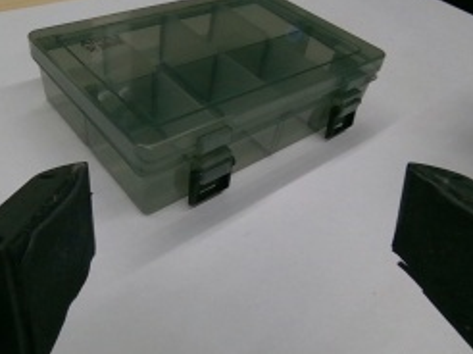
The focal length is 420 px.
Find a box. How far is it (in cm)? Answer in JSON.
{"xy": [143, 79], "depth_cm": 24.5}
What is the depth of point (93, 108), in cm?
21.5
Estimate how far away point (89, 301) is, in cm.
19.0
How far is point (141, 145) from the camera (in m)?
0.191
